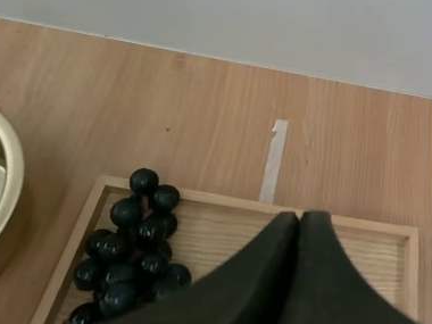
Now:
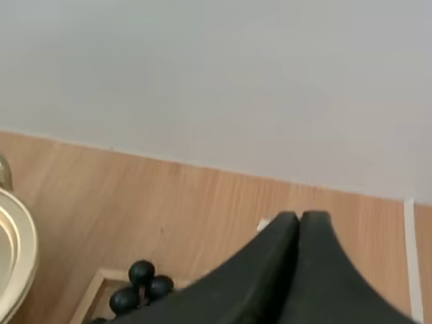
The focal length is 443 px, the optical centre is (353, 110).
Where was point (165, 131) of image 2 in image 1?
[162, 17]
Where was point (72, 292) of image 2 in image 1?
[75, 197]
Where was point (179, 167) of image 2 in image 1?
[183, 58]
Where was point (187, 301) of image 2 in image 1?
on the gripper
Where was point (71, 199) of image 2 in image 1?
[65, 95]
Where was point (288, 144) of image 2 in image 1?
[305, 34]
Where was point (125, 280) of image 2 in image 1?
[127, 188]
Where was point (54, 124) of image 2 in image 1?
[35, 8]
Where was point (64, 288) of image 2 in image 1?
[66, 192]
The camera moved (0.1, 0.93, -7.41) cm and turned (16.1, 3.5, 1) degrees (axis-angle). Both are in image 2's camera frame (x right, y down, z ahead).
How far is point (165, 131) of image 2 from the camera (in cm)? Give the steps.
In image 1: (162, 17)
Lens distortion: small
Without the rotation = (162, 17) rotated by (-16.1, -3.5, -1) degrees = (132, 146)
Shift in x = 132 - 165 = -33 px
Pixels from centre = 132 - 353 = -221 px
Depth = (focal length * move right - pixels from centre * move ahead) / shift = (443 * 0.1 - (-221) * (-7.41)) / (-33) = (44.3 - 1637.61) / (-33) = -1593.31 / (-33) = 48.3 cm
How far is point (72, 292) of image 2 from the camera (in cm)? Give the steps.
In image 1: (75, 197)
Lens distortion: small
Without the rotation = (75, 197) rotated by (-16.1, -3.5, -1) degrees = (5, 352)
Shift in x = 5 - 72 = -67 px
Pixels from centre = 5 - 353 = -348 px
Depth = (focal length * move right - pixels from centre * move ahead) / shift = (443 * 0.1 - (-348) * (-7.41)) / (-67) = (44.3 - 2578.68) / (-67) = -2534.38 / (-67) = 37.8 cm
